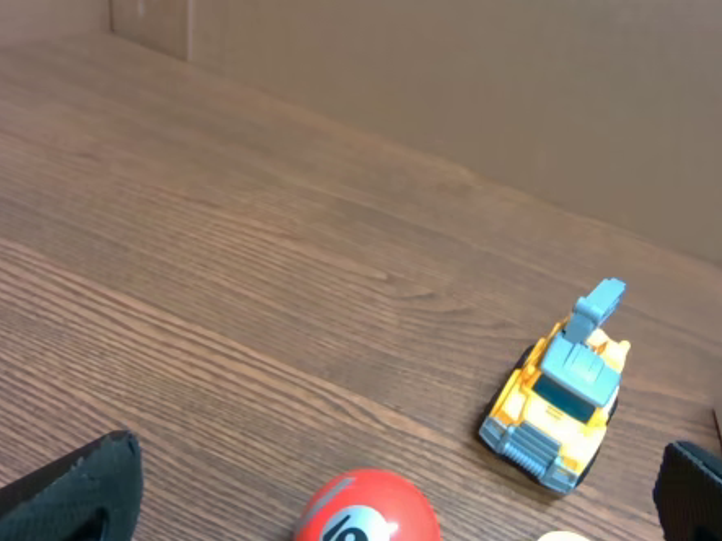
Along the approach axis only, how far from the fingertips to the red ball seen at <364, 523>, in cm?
6.1cm

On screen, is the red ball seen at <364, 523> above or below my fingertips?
below

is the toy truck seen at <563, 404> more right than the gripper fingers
yes

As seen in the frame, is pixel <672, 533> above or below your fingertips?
below

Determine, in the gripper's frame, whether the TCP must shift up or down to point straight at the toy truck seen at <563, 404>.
down

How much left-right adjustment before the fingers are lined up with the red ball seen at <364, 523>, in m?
left: 0.014m

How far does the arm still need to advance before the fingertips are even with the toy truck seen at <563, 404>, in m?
0.145m

